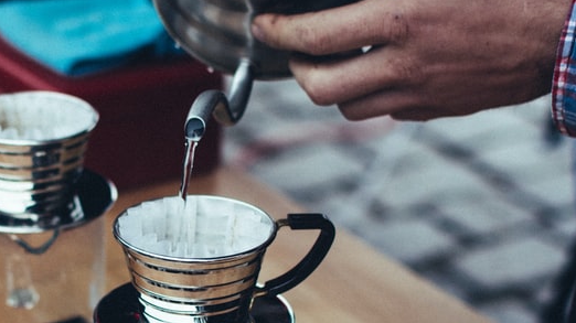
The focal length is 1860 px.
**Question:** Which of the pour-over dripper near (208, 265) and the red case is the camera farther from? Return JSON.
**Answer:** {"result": "red case"}

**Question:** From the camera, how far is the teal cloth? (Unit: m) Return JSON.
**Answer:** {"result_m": 1.47}

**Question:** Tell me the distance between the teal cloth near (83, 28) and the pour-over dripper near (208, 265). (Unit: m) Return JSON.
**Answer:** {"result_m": 0.56}

